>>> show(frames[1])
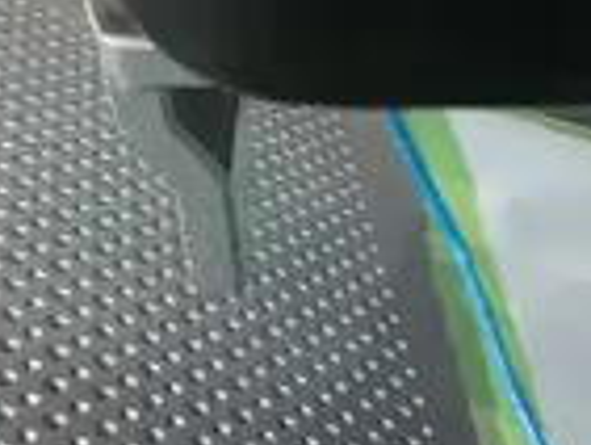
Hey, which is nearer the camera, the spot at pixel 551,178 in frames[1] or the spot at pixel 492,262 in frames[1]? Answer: The spot at pixel 492,262 in frames[1].
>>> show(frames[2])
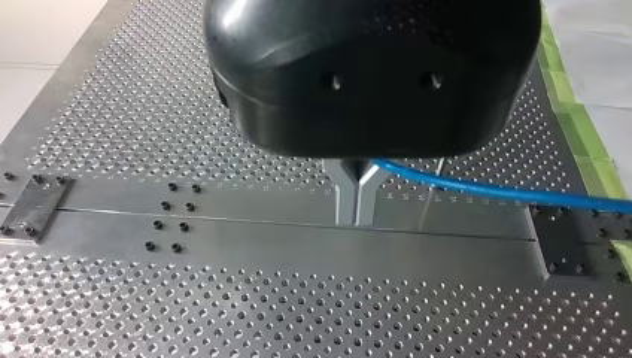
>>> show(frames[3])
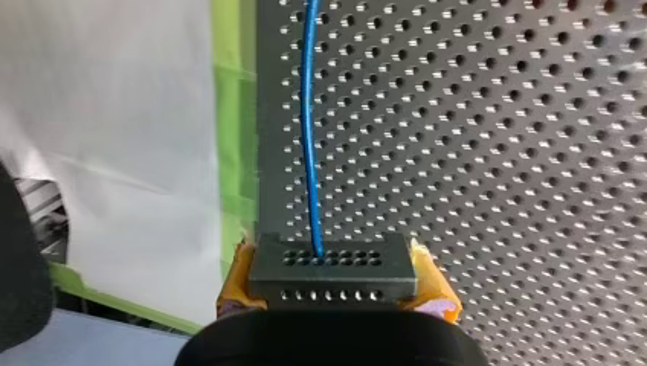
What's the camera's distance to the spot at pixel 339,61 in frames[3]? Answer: 0.349 m.
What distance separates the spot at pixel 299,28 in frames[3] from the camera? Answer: 0.346 m.
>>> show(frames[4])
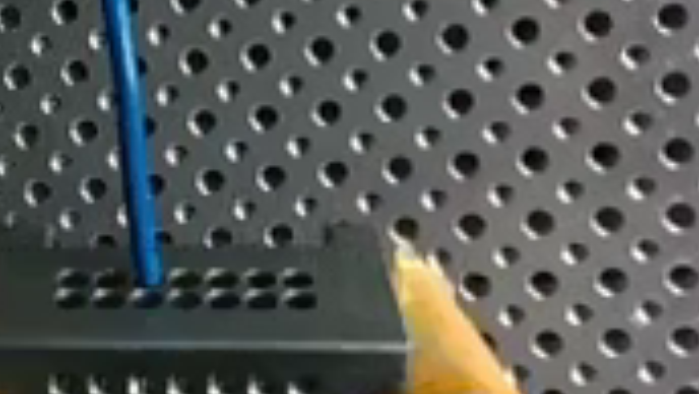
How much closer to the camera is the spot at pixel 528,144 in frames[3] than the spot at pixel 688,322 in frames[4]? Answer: 0.068 m.
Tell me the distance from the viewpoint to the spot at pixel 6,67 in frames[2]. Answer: 0.800 m.
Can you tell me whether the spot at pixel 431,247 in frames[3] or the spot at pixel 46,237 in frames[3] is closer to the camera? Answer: The spot at pixel 431,247 in frames[3].
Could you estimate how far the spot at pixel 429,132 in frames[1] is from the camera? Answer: 0.847 m.
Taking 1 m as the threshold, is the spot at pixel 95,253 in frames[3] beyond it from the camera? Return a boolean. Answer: False
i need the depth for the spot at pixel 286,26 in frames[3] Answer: 0.350 m.
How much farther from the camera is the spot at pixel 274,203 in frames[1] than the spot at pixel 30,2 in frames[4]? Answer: 0.321 m.
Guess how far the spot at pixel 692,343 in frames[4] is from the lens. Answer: 0.404 m.
